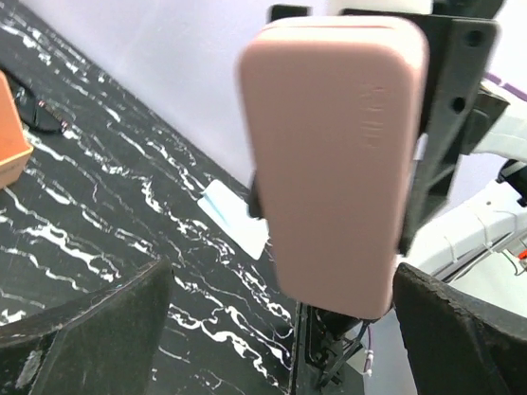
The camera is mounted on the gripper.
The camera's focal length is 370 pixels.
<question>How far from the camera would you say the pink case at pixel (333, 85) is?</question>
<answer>approximately 13.4 centimetres</answer>
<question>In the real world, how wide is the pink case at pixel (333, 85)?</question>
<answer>approximately 6.7 centimetres</answer>
